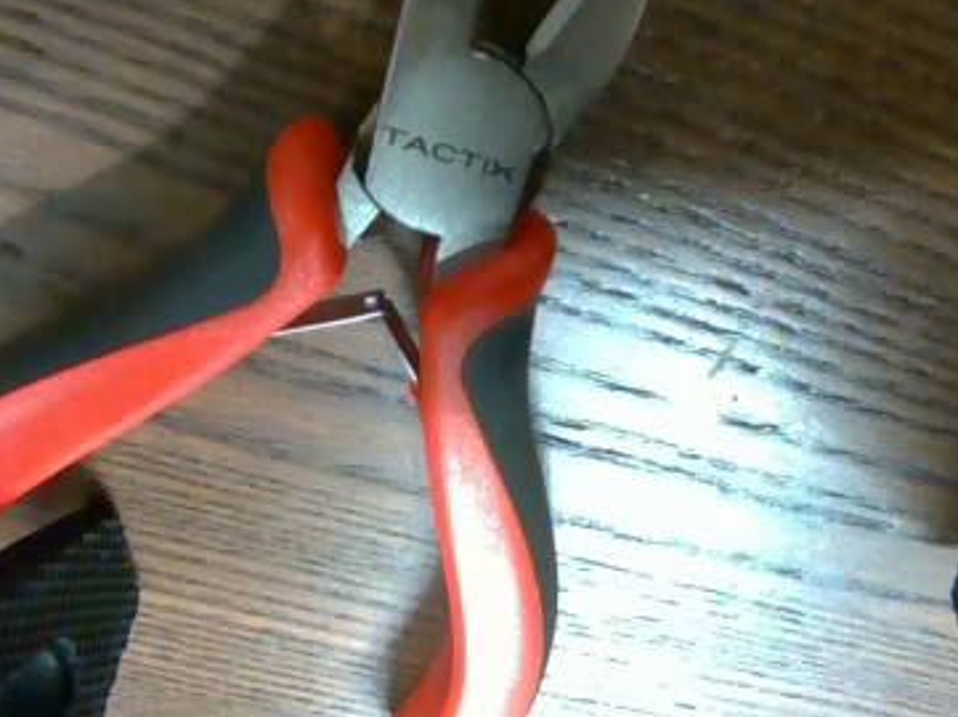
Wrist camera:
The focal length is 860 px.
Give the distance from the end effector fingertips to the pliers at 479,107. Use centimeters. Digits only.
5.4
